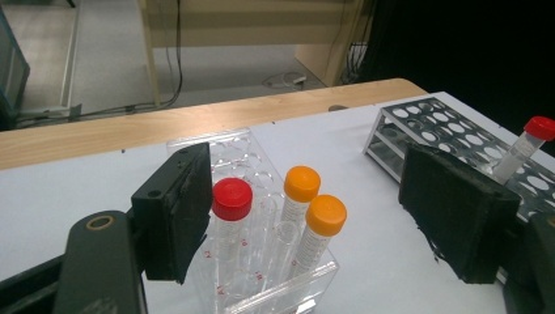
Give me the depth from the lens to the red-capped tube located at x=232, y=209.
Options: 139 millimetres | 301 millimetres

139 millimetres

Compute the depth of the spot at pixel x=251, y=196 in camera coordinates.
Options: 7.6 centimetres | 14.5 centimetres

14.5 centimetres

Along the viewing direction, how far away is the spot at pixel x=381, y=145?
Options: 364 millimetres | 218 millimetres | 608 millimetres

364 millimetres

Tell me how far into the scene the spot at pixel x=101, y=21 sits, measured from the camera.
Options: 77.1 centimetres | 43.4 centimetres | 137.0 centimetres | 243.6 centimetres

243.6 centimetres

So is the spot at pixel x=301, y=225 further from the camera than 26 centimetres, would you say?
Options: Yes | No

No

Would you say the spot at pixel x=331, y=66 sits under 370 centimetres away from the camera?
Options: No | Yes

Yes

